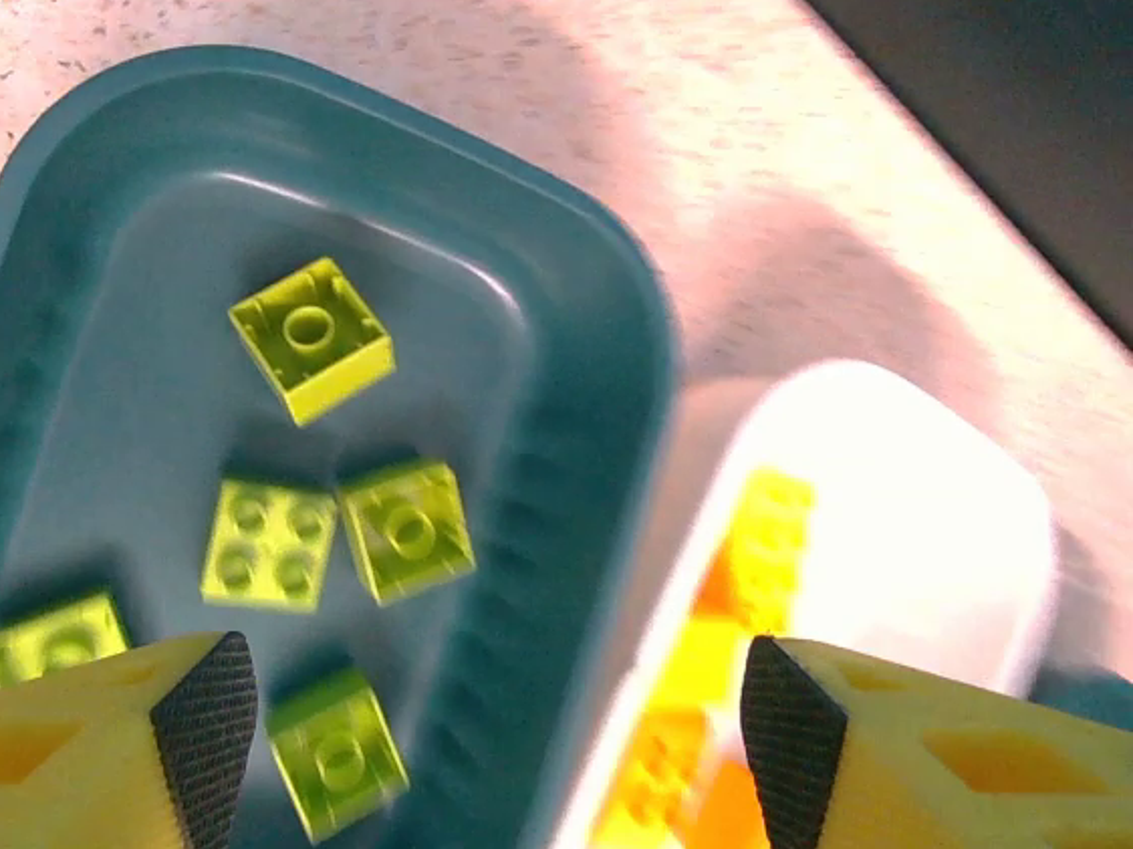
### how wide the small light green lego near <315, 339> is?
3.3 cm

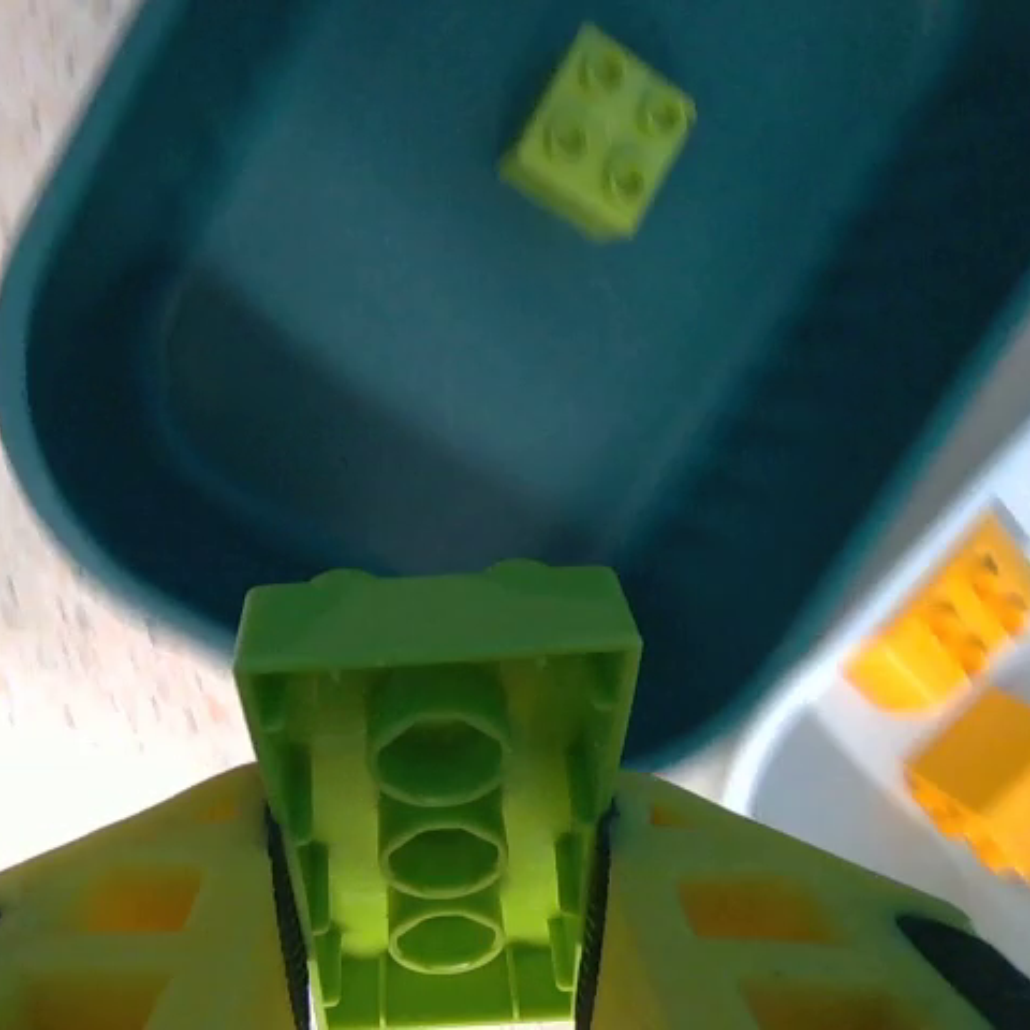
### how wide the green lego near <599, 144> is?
3.3 cm

